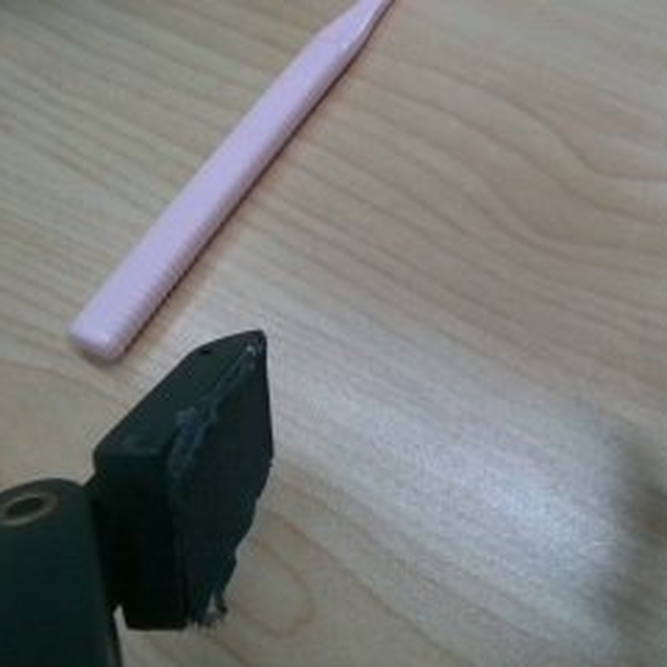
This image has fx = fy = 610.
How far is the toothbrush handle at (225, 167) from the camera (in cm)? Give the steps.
True span ~ 1.2 cm
Edge pixels: (211, 156), (251, 187)
Span in pixels = sqrt((251 - 211)**2 + (187 - 156)**2) = 51 px
Depth = focal length * true span / span in pixels = 610 * 1.2 / 51 = 14.4 cm
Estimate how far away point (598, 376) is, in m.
0.125
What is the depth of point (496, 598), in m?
0.104
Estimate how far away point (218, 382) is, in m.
0.077
